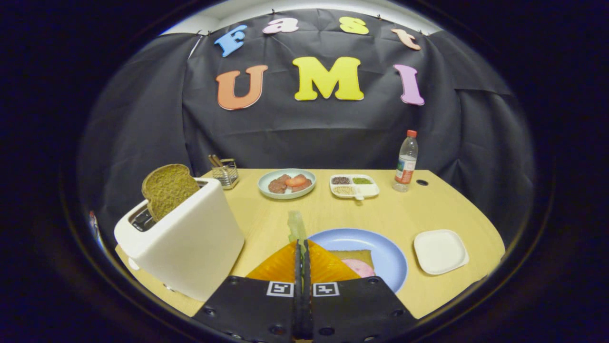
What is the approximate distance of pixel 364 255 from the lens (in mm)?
220

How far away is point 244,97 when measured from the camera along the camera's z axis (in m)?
0.673

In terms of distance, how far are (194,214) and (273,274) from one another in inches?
5.54

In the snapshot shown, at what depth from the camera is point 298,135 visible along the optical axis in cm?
75.2

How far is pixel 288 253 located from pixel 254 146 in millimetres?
753

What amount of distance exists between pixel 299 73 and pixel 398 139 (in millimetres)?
679

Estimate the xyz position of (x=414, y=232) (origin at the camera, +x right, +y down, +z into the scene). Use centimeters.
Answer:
(25.8, 16.1, 28.1)

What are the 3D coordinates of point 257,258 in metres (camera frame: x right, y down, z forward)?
(-0.100, 0.186, 0.241)

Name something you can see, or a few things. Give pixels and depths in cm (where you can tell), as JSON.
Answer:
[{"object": "blue plate", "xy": [387, 252], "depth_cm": 22.2}, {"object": "leafy greens", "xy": [296, 226]}, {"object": "bread", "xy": [353, 256], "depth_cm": 22.1}, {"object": "white toaster", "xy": [183, 243]}]

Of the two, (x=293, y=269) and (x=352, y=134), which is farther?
(x=352, y=134)

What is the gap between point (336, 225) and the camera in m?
0.344

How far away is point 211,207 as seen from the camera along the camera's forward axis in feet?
0.606

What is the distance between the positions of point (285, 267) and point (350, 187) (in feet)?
1.424

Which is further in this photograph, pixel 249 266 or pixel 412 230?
pixel 412 230

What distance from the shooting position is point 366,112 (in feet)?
2.272

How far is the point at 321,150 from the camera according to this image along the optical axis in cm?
77.9

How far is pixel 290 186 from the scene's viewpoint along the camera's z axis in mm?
515

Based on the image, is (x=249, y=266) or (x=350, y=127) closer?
(x=249, y=266)
